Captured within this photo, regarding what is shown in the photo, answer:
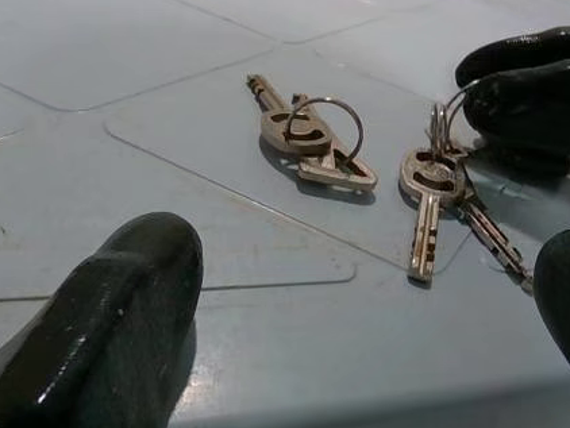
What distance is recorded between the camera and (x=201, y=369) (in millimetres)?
102

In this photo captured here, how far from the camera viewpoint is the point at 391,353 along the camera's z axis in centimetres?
11.5

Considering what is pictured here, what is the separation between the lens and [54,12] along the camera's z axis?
21.1 cm

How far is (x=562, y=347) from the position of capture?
9.3 centimetres

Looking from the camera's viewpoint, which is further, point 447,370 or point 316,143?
point 316,143

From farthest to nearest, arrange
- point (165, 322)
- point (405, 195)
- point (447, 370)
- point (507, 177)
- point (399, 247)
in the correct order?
point (507, 177)
point (405, 195)
point (399, 247)
point (447, 370)
point (165, 322)

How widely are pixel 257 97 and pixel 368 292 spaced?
0.09m

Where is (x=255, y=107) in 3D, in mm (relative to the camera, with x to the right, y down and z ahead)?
(-9, -36, 186)

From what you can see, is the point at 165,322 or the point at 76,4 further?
the point at 76,4

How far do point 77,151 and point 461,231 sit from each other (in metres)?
0.11

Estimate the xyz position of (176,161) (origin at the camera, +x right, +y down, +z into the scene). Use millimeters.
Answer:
(-29, -14, 153)

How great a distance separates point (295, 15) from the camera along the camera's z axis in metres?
0.27

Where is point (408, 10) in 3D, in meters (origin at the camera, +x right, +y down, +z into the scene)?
(0.076, -0.126, 0.333)

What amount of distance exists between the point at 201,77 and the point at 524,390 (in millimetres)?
141

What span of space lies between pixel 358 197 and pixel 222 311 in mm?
60

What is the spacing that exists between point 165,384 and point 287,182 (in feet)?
0.25

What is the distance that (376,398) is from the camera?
10.7 centimetres

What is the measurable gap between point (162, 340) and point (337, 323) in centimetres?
4.4

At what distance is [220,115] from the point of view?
0.18 m

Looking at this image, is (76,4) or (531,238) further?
(76,4)

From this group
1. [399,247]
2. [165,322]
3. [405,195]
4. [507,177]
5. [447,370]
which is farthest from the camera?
[507,177]

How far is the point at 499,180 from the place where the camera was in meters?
0.18

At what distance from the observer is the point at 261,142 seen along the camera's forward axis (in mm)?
170
